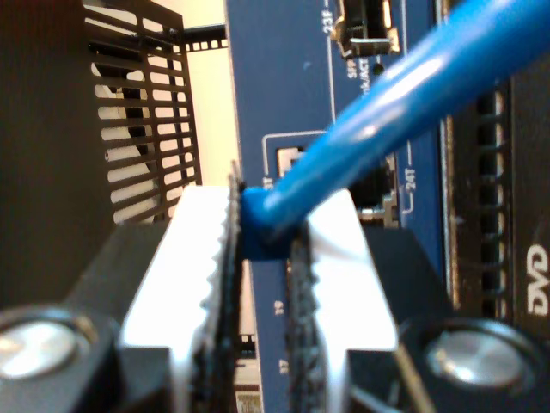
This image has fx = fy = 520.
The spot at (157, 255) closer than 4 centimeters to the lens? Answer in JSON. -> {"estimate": false}
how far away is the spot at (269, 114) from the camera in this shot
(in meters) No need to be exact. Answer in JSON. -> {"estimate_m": 0.12}
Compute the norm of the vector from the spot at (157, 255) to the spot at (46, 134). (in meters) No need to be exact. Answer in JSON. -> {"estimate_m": 0.26}
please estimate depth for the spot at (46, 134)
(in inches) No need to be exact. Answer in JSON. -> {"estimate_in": 12}
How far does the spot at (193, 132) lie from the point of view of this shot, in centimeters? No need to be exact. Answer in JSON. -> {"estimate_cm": 54}
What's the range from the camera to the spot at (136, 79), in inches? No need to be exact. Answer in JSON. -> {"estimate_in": 17}
